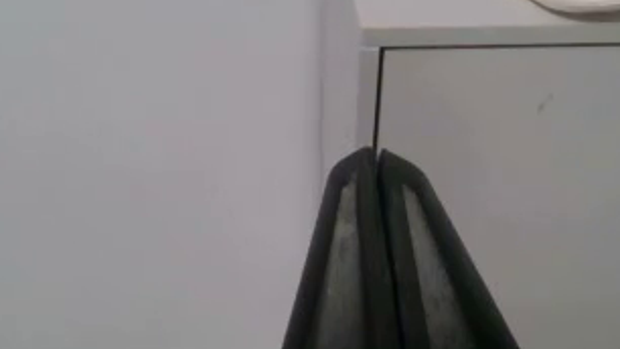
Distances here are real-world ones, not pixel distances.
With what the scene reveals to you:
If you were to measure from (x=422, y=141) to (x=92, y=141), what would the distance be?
0.375 m

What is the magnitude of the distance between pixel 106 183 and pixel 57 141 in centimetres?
5.9

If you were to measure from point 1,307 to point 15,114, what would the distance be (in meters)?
0.251

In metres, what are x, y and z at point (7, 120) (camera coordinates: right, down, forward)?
(-0.260, -0.046, 0.570)

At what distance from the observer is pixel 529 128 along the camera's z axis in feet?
1.009

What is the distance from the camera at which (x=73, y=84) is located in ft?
1.824

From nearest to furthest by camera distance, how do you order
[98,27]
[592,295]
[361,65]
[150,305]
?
[361,65] < [592,295] < [98,27] < [150,305]

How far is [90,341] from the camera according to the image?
0.751m

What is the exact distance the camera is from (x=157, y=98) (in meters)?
0.567

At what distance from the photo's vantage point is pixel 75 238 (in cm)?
65.5

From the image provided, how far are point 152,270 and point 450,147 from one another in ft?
1.504

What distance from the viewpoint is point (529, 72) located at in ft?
0.948

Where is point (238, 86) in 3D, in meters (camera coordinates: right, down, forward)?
(-0.062, -0.074, 0.564)

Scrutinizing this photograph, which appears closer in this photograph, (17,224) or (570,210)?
(570,210)

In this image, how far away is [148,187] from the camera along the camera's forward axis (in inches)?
24.49

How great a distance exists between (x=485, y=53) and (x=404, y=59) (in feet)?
0.115

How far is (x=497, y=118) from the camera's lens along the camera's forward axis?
11.87 inches

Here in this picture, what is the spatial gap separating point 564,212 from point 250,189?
34.4 cm

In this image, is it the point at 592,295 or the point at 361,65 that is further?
the point at 592,295

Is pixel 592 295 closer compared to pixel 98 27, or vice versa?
pixel 592 295

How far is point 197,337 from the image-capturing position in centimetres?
75.8

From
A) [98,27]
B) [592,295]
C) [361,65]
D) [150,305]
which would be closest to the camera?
[361,65]

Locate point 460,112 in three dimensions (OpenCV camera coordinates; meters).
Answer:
(0.068, -0.028, 0.298)
